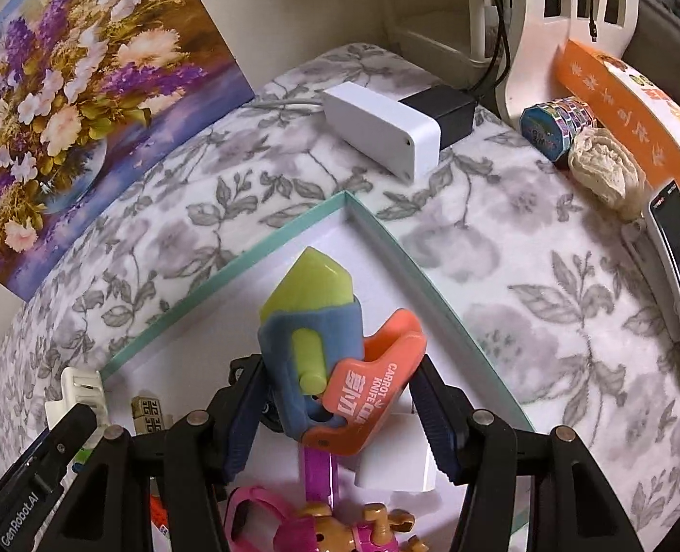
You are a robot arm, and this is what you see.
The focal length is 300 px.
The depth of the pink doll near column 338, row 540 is 10.1cm.
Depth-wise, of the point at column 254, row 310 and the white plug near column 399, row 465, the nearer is the white plug near column 399, row 465.
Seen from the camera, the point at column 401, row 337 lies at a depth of 9.7cm.
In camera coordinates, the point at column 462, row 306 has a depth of 17.4cm.
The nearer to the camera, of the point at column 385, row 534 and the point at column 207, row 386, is the point at column 385, row 534.
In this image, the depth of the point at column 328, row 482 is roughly 13.9cm.
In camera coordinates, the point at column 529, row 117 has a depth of 20.1cm.
